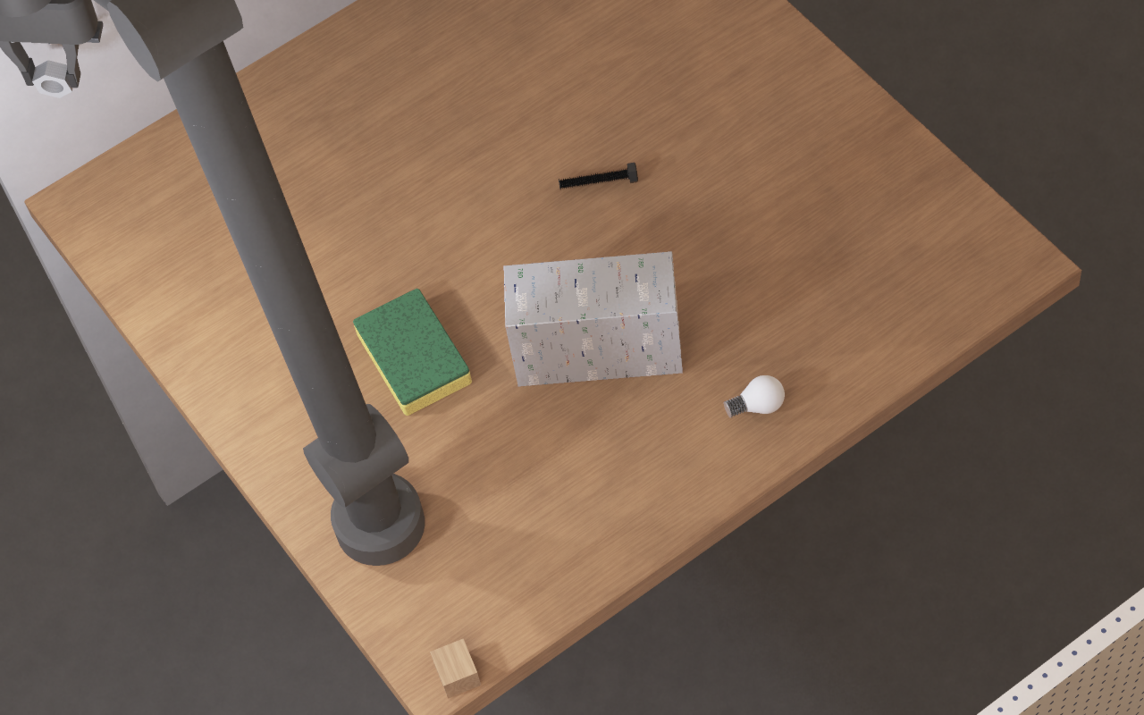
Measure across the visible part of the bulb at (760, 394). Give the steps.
Actual span ≈ 4.6 cm
Edges: (733, 398), (783, 392)
Span in pixels = √((783 − 733)² + (398 − 392)²) = 50 px
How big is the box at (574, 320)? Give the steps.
Actual span ≈ 15.4 cm
Edges: (506, 326), (678, 312)
Span in pixels = √((678 − 506)² + (326 − 312)²) = 173 px
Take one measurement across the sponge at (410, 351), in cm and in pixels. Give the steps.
Actual span ≈ 7.2 cm
Edges: (379, 371), (445, 331)
Span in pixels = √((445 − 379)² + (371 − 331)²) = 77 px
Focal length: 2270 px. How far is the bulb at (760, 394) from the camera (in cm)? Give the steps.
Depth = focal length × actual span / span in pixels = 2270 × 4.6 / 50 = 208.8 cm
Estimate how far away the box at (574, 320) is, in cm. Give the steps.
Depth = focal length × actual span / span in pixels = 2270 × 15.4 / 173 = 202.1 cm
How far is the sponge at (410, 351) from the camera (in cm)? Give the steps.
Depth = focal length × actual span / span in pixels = 2270 × 7.2 / 77 = 212.3 cm
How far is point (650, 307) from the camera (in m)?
2.024
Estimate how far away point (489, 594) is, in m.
2.003
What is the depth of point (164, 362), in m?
2.166
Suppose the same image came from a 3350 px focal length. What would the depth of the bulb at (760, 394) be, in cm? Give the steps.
Depth = focal length × actual span / span in pixels = 3350 × 4.6 / 50 = 308.2 cm
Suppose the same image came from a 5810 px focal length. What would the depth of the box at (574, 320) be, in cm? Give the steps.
Depth = focal length × actual span / span in pixels = 5810 × 15.4 / 173 = 517.2 cm
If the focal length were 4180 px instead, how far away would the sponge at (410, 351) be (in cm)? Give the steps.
Depth = focal length × actual span / span in pixels = 4180 × 7.2 / 77 = 390.9 cm
